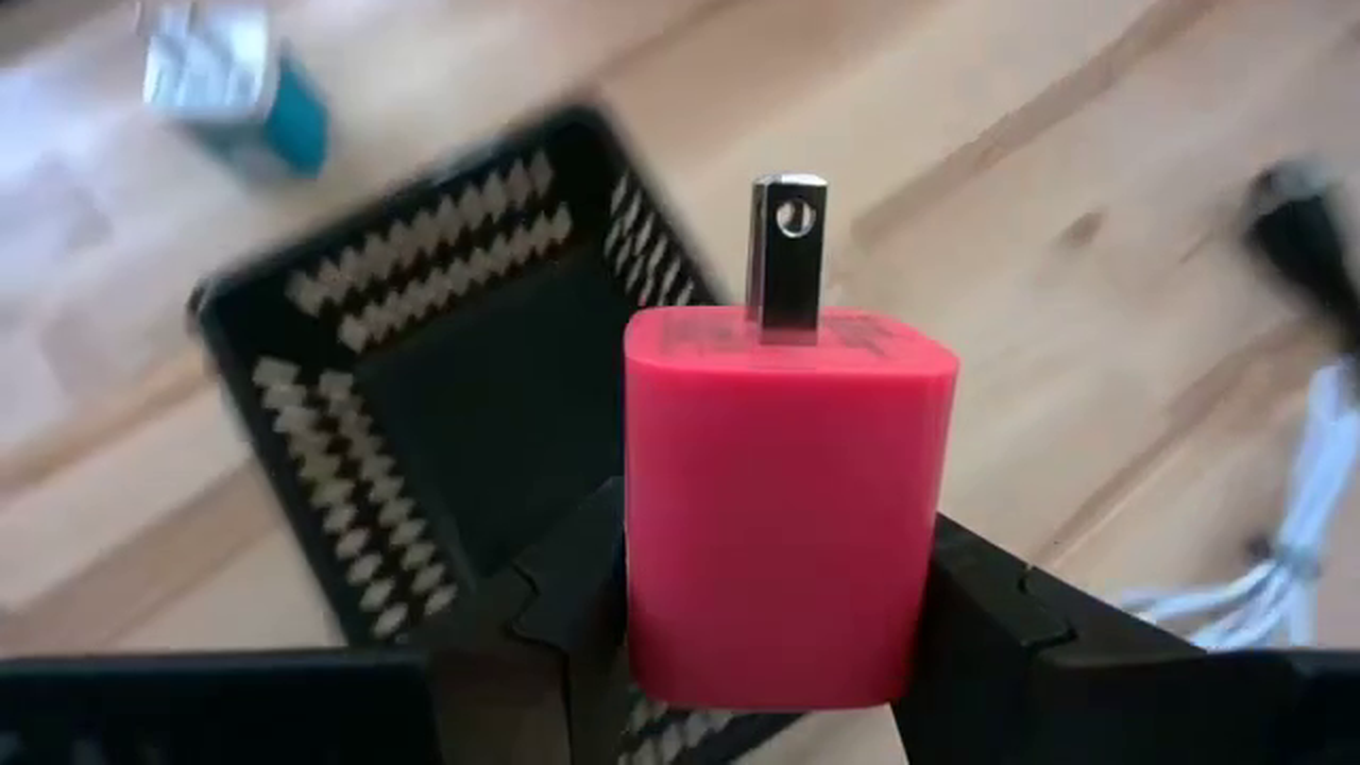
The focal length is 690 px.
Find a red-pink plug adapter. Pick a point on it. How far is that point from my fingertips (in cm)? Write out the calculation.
Where the fingertips would meet: at (750, 512), depth ~ 11.0 cm
Red-pink plug adapter: at (789, 511), depth ~ 7.2 cm
Forward = object depth - fingertip depth = 7.2 - 11.0 = -3.8 cm
Right of the fingertips ~ 0.1 cm
Down from the fingertips ~ -0.7 cm
Total distance = sqrt(forward**2 + right**2 + down**2) = sqrt((-3.8)**2 + 0.1**2 + (-0.7)**2) = 3.9 cm
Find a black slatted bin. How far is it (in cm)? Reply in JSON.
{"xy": [457, 404], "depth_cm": 25.4}
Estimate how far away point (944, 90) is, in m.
0.300
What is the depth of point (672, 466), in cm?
7.1
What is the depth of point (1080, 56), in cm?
30.8
